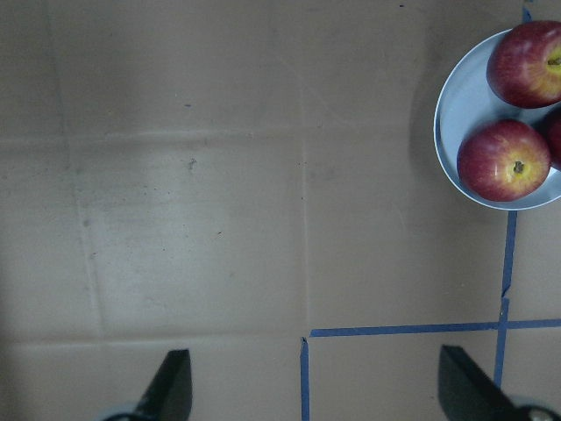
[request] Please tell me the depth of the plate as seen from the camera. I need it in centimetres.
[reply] Around 42.7 cm.
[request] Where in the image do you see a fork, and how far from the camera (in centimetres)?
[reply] I can't answer that: there isn't a fork in the photo.
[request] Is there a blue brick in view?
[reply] No.
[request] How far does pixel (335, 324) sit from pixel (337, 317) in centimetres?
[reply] Around 0.8 cm.
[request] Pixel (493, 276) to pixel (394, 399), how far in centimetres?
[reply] Around 19.1 cm.
